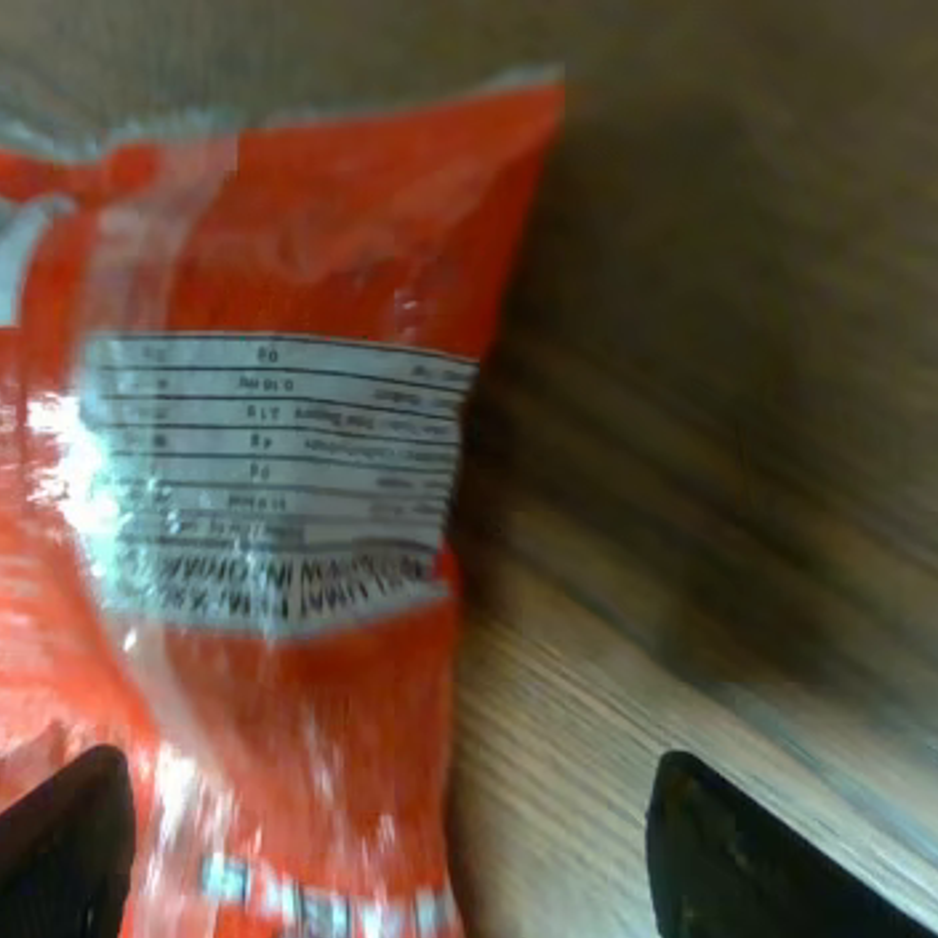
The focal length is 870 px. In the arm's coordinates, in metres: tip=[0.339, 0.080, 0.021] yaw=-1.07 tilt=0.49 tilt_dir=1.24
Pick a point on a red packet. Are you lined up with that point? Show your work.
Red packet: pixel (155, 507)
Spot straight below the gripper: (384, 794)
Gap right in the picture ≈ -0.019 m
Gap up in the picture ≈ 0.032 m
Picture right, in the arm's axes = (cos(yaw), sin(yaw)) = (cos(-1.07), sin(-1.07)) = (0.480, -0.877)
Picture up, in the arm's axes = (-sin(yaw), cos(yaw)) = (0.877, 0.480)
Move = gap right * picture right + gap up * picture up = -0.019 * (0.480, -0.877) + 0.032 * (0.877, 0.480) = (0.019, 0.032) m
Target = tip + move = (0.339, 0.080) + (0.019, 0.032) = (0.358, 0.112) m
Length of the move = sqrt(0.019^2 + 0.032^2) = 0.037 m
Lined up (within 0.02 m)? 0.037 >= 0.02, so no
